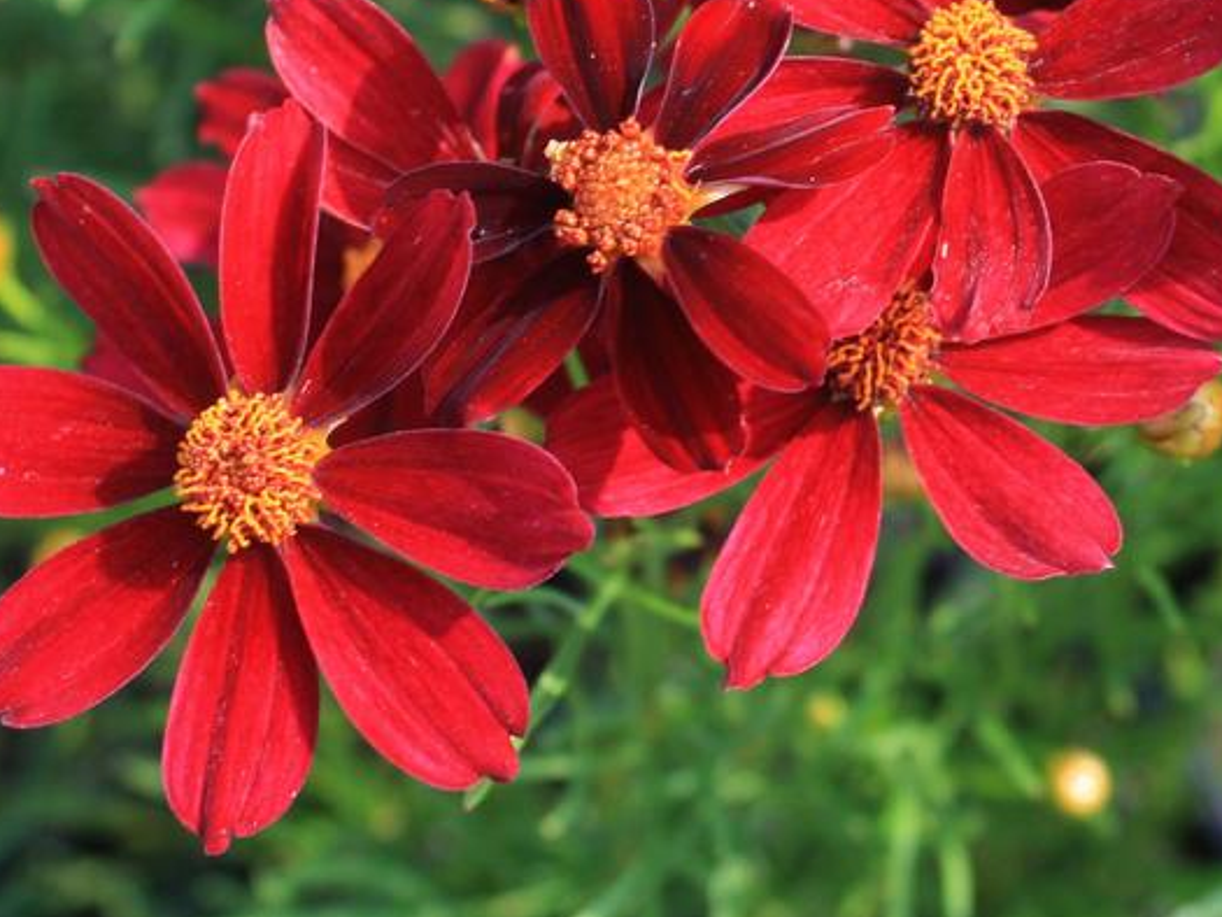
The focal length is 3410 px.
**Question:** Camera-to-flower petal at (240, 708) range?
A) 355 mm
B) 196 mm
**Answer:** B

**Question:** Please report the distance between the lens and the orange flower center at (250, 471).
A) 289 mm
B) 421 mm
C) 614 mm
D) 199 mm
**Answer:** D

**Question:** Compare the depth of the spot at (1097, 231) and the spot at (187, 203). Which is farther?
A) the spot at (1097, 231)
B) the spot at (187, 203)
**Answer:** B

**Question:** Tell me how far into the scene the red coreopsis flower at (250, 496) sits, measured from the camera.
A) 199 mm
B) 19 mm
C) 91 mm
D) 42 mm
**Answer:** A

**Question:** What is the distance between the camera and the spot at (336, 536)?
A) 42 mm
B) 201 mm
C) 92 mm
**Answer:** B

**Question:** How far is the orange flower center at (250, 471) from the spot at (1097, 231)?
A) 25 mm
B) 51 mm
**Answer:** B

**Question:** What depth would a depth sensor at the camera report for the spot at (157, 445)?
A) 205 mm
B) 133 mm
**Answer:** A

